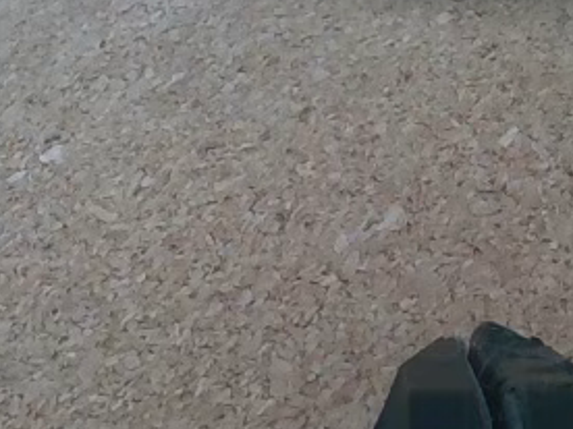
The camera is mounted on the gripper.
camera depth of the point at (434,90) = 0.14 m
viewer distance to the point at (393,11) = 0.16 m
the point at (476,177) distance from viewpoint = 0.13 m
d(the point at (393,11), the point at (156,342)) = 0.08 m
